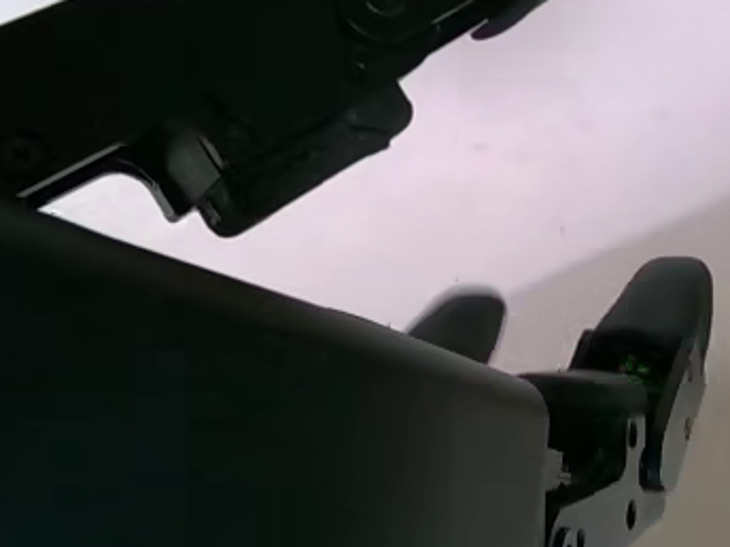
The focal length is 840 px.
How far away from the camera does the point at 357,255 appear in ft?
1.738

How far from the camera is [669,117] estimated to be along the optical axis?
479 millimetres

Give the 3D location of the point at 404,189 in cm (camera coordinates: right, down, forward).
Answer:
(2.3, -4.8, 47.0)

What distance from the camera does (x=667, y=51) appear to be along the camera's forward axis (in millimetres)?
414

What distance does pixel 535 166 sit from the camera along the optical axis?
487mm

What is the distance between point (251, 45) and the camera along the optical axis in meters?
0.085

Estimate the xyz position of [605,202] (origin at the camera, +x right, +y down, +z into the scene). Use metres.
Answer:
(0.168, -0.049, 0.567)

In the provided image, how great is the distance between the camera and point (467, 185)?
19.05 inches

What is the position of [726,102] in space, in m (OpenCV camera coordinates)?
(0.222, -0.104, 0.483)

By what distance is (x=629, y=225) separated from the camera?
62.3 centimetres

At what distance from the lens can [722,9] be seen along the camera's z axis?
1.283 feet

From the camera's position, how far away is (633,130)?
485 mm
